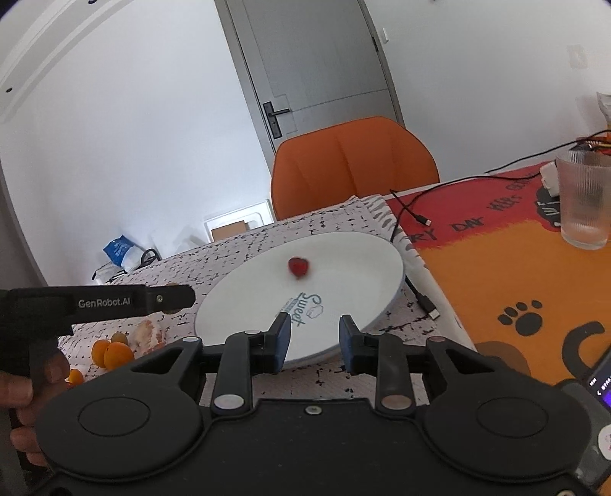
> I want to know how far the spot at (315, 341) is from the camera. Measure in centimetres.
23.3 centimetres
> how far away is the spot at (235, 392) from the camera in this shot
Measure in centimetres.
6.0 centimetres
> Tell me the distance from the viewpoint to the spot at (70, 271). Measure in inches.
76.7 inches
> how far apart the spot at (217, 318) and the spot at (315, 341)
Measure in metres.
0.105 metres
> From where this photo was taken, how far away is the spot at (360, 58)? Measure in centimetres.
141.9 centimetres
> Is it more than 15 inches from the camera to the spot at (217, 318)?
no
